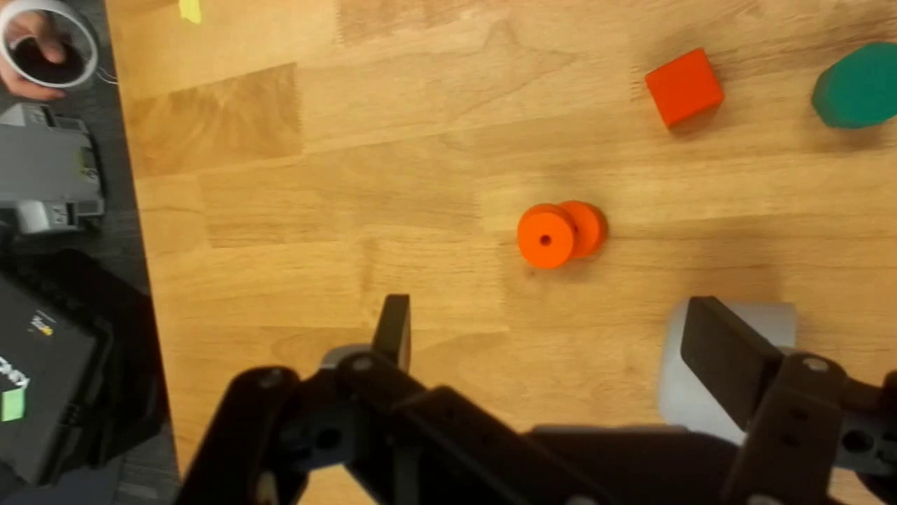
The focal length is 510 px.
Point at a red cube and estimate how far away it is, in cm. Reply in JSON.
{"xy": [684, 88], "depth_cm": 29.3}
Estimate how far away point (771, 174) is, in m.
0.306
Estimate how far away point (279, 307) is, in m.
0.475
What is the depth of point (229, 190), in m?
0.482
